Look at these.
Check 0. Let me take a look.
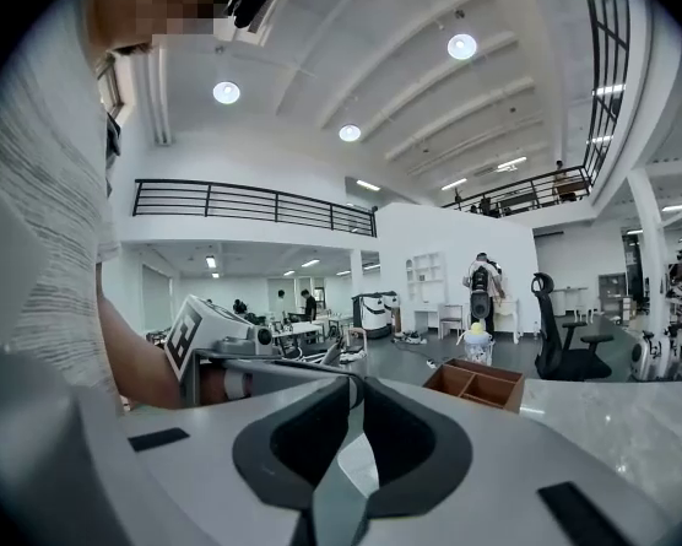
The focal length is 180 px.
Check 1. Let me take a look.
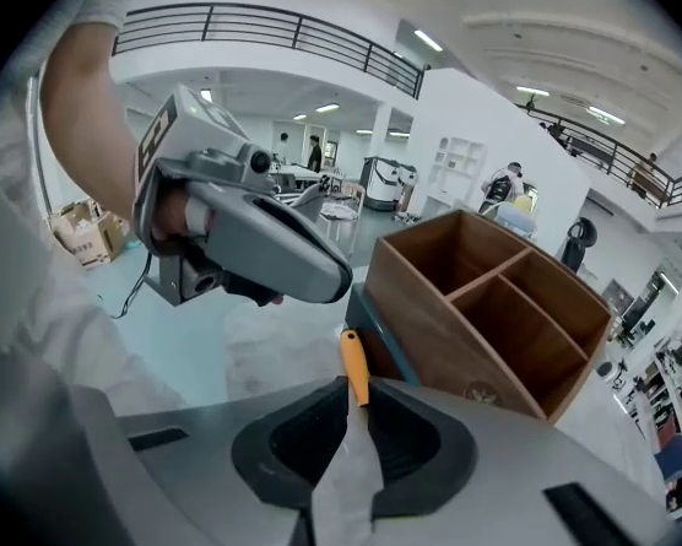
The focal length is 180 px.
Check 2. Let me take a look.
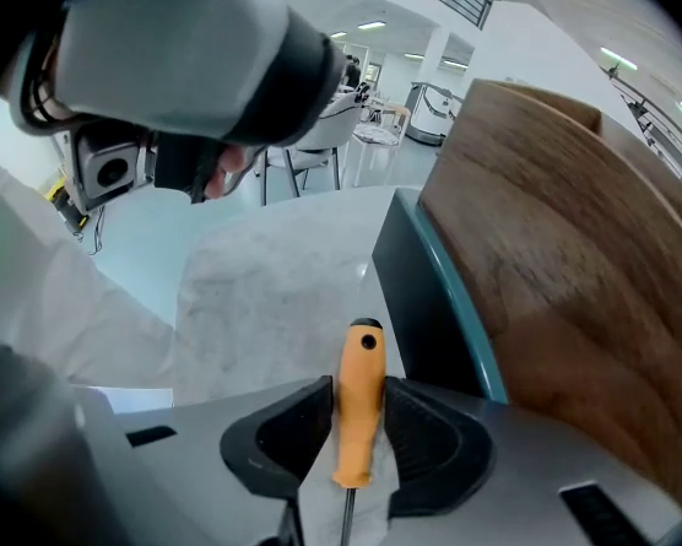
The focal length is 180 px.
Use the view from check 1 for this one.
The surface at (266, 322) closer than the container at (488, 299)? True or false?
false
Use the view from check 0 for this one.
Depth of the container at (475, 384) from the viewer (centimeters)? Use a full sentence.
Relative to the camera, the container at (475, 384) sits at a depth of 31 cm.
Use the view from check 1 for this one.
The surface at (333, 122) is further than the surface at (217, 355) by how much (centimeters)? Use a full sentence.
Along the viewing axis, the surface at (333, 122) lies beyond the surface at (217, 355) by 431 cm.
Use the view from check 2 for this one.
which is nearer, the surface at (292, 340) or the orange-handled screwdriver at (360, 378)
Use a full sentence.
Between the surface at (292, 340) and the orange-handled screwdriver at (360, 378), the one more in the foreground is the orange-handled screwdriver at (360, 378).
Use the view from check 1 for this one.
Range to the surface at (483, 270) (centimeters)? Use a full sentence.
The surface at (483, 270) lies at roughly 17 cm from the camera.
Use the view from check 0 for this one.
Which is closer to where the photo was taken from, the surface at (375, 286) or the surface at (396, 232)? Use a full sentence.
Of the two, the surface at (375, 286) and the surface at (396, 232), the one nearest the camera is the surface at (396, 232).
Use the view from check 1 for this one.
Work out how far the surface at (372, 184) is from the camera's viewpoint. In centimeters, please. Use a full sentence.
Looking through the camera, the surface at (372, 184) is about 360 cm away.
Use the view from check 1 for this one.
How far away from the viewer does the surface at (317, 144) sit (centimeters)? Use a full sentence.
The camera's distance to the surface at (317, 144) comes out to 382 cm.
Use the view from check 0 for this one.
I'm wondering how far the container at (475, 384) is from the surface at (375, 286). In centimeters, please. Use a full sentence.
distance from the surface at (375, 286) to the container at (475, 384) is roughly 524 cm
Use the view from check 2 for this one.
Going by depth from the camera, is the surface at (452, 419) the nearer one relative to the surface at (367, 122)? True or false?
true
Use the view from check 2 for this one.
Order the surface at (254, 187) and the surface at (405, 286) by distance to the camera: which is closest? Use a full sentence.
Comparing how far the surface at (254, 187) and the surface at (405, 286) are from the camera, the nearer is the surface at (405, 286).
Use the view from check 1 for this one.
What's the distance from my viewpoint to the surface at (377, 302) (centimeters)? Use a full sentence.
The range from the camera to the surface at (377, 302) is 19 cm.
